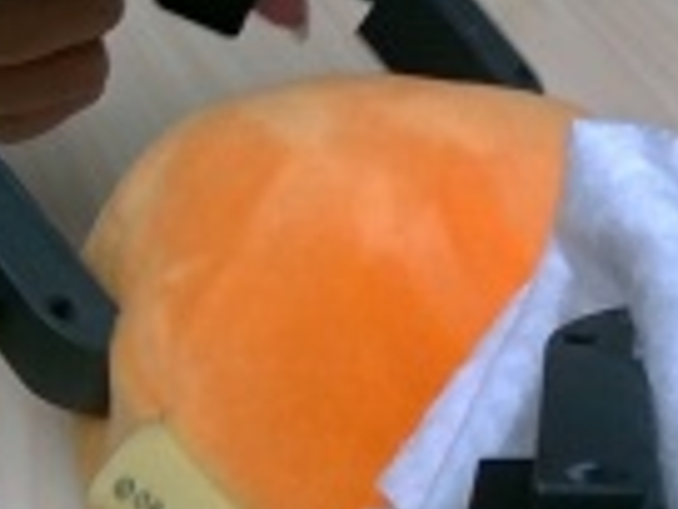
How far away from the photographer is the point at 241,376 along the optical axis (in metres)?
0.125

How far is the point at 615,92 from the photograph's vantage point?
0.329m

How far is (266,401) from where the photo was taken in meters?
0.121

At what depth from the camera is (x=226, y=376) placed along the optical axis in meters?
0.125

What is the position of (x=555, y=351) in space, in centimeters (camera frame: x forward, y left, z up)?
(8.9, -1.8, -0.8)

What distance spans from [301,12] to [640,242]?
0.481 ft

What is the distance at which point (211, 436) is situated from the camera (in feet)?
0.399

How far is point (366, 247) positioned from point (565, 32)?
24.6 cm

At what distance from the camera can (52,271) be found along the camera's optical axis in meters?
0.155

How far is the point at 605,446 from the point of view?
0.242 ft

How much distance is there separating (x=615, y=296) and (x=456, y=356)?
0.86 inches

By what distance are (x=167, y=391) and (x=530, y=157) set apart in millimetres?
55

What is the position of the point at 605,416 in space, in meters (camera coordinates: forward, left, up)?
(0.078, -0.020, -0.012)

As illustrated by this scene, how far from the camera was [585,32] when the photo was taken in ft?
1.163

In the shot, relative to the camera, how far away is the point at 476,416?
0.321ft

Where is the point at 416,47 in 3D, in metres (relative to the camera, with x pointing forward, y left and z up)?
(0.203, -0.015, 0.038)
